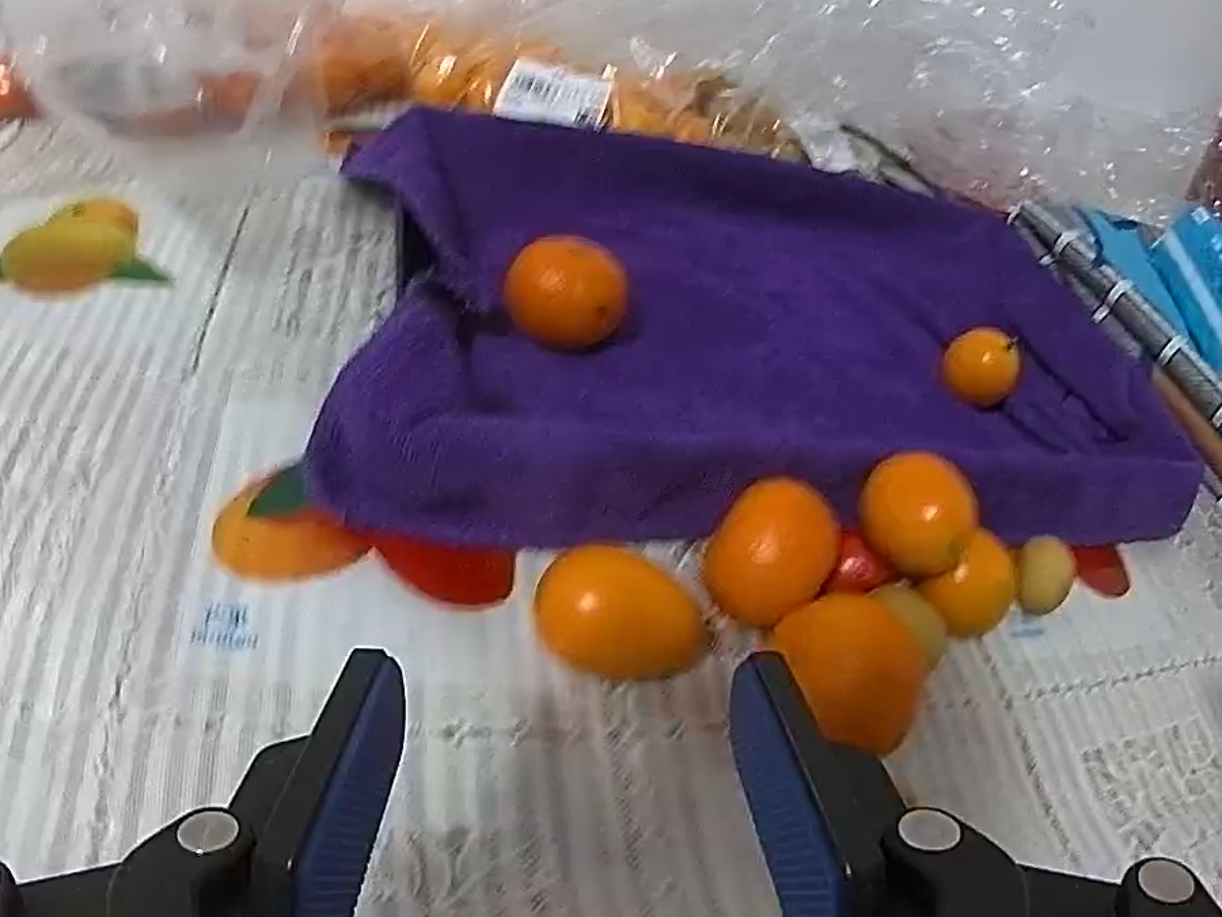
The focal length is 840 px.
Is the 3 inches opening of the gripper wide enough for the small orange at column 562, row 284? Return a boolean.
true
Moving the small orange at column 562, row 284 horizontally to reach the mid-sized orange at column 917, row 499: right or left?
right
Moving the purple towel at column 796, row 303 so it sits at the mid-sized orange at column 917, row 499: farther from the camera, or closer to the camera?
closer
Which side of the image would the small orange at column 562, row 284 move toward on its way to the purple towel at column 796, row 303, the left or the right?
right
